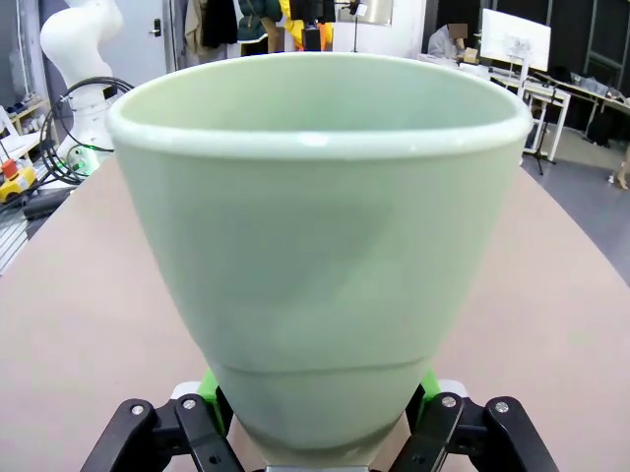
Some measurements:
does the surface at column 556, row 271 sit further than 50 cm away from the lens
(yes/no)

no

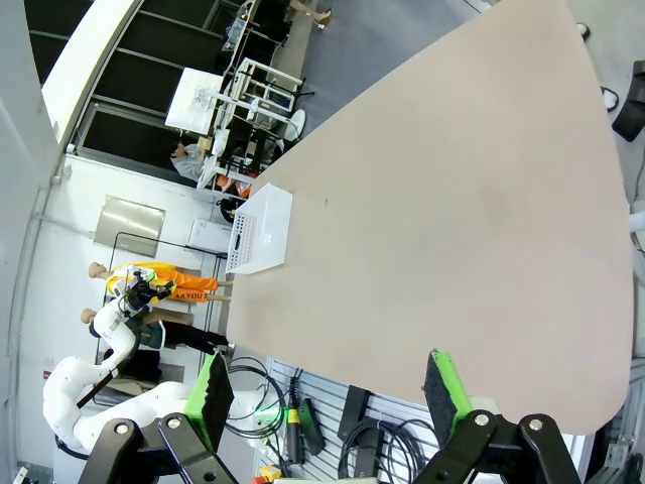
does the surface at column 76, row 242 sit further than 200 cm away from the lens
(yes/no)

yes

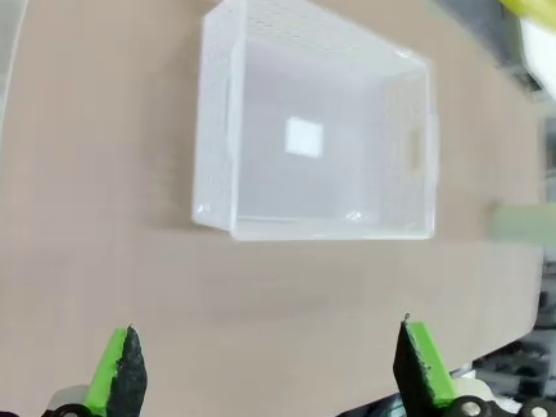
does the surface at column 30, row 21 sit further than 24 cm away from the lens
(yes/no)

yes

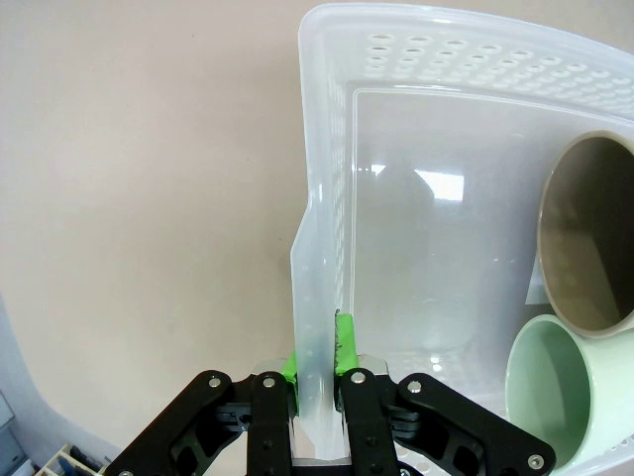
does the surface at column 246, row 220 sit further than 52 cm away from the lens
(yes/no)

no

